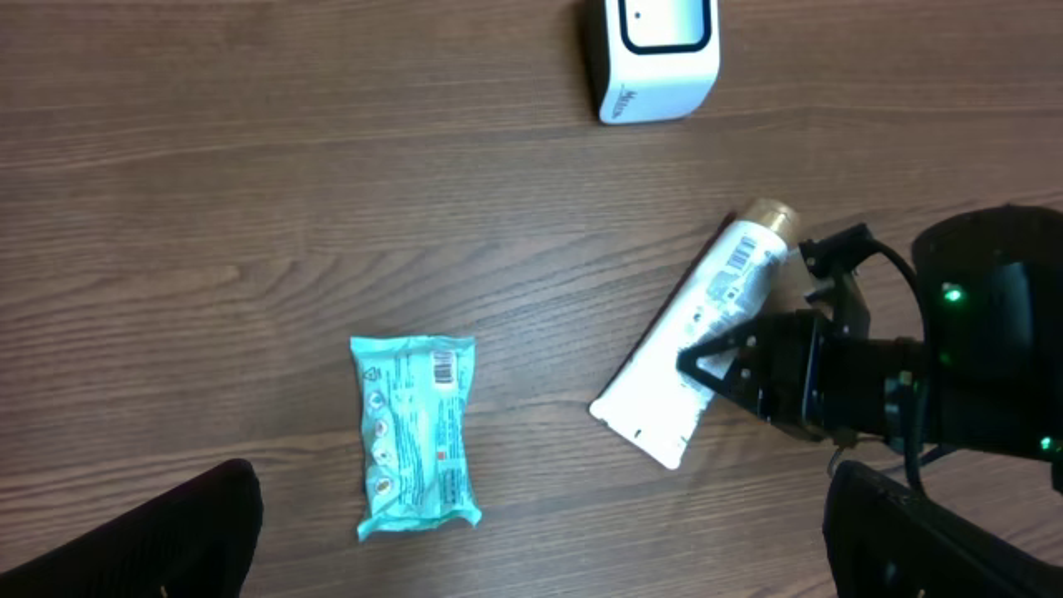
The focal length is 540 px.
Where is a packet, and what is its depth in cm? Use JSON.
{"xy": [416, 367], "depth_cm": 36.8}
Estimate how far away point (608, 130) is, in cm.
44.8
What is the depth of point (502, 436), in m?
0.387
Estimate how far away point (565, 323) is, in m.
0.411
